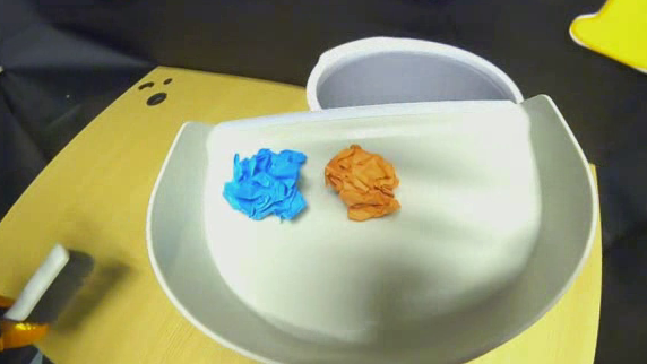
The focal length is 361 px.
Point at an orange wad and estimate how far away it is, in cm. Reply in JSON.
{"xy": [363, 180], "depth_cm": 16.0}
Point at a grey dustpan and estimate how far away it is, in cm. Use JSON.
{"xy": [422, 240], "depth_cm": 15.4}
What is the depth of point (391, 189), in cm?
16.2
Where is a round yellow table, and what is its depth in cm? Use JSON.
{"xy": [116, 319], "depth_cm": 29.1}
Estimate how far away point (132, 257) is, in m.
0.336
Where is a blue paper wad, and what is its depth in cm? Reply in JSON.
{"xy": [265, 184], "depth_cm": 16.4}
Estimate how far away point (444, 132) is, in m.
0.169
